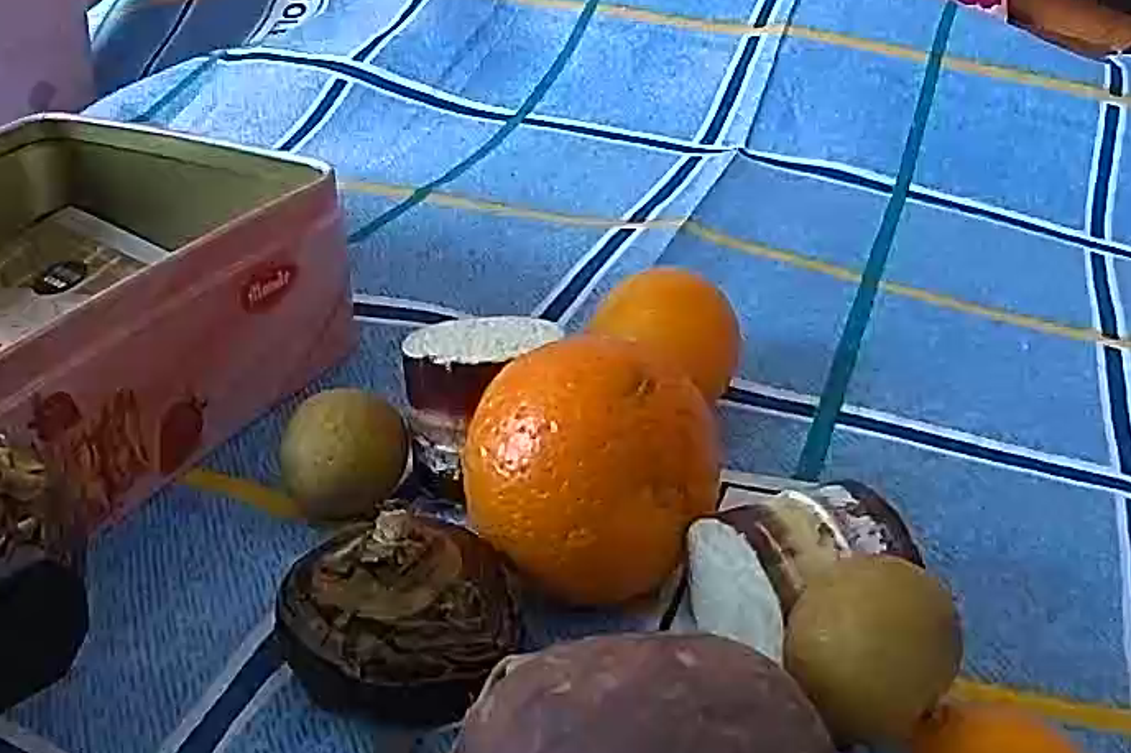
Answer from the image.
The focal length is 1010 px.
When you look at this photo, can you tell me which of the two, the orange at <590, 469> or the round brown fruit at <873, 632>, is positioned farther away from the camera that took it?
=> The orange
Do you know how wide the orange at <590, 469> is?
=> Roughly 41 mm
How far is the round brown fruit at <873, 632> away from the orange at <590, 469>?
=> Roughly 54 mm
